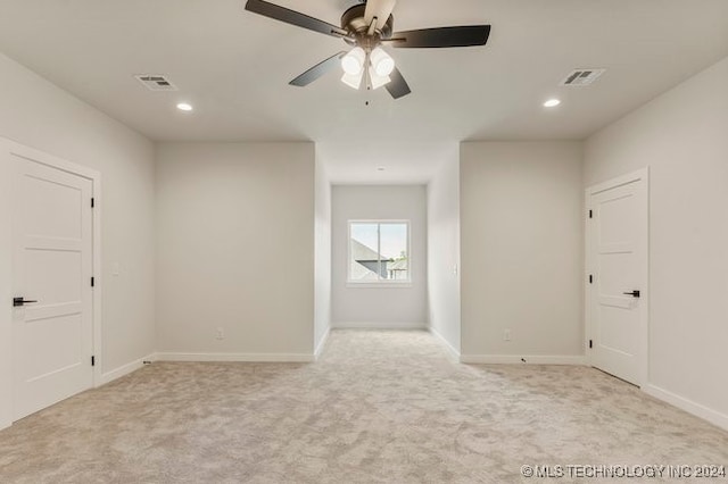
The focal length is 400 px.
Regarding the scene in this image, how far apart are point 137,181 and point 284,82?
8.14ft

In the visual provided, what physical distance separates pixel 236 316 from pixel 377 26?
393 cm

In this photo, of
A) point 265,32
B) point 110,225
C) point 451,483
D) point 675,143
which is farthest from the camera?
point 110,225

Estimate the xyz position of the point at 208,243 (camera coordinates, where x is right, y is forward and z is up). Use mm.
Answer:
(-1964, 5051, -22)

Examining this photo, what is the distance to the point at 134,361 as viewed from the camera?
459 centimetres

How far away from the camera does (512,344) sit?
4.91 m

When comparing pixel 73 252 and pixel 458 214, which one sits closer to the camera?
pixel 73 252

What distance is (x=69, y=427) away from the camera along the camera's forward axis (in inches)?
117

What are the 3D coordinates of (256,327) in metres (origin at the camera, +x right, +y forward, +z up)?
(-1.34, 4.99, -1.07)

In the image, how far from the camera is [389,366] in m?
4.76

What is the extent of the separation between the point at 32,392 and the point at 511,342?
4793 mm

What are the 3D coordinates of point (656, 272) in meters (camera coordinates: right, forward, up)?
(2.70, 3.69, -0.28)

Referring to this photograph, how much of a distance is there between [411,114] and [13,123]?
3.36m

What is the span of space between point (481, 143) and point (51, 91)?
4455mm

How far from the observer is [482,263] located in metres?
4.95

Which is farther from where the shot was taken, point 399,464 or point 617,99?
point 617,99

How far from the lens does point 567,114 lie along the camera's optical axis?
4.09m

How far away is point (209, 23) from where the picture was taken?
2.54 m

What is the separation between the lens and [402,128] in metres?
4.51

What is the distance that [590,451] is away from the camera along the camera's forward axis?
2607 millimetres

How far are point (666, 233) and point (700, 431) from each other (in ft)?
5.34

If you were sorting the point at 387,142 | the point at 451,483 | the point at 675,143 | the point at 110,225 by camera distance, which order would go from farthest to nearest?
the point at 387,142 → the point at 110,225 → the point at 675,143 → the point at 451,483

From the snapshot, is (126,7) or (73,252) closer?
(126,7)
